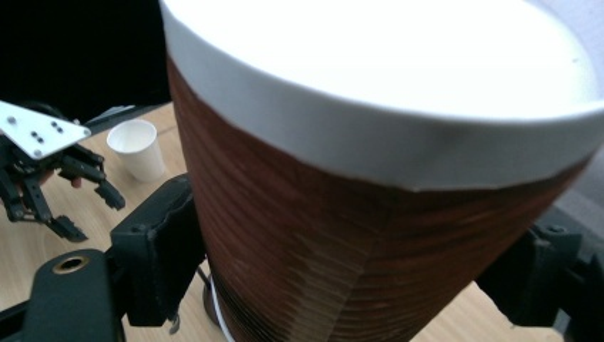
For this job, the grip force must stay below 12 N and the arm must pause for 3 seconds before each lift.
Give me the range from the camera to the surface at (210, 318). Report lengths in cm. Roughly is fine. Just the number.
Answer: 41
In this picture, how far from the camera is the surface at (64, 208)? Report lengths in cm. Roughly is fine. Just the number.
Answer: 50
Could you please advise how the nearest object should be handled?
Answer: Hold the brown ridged cup gently by its sides so that it isn't crushed.
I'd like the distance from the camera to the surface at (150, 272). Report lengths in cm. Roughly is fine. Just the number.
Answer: 6
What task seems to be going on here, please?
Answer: The robot seems to be handling cups at a table.
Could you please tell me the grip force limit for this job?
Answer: Below 12 N
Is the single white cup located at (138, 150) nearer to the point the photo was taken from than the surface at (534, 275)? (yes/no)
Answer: no
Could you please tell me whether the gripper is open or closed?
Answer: Open, with its fingers spread apart
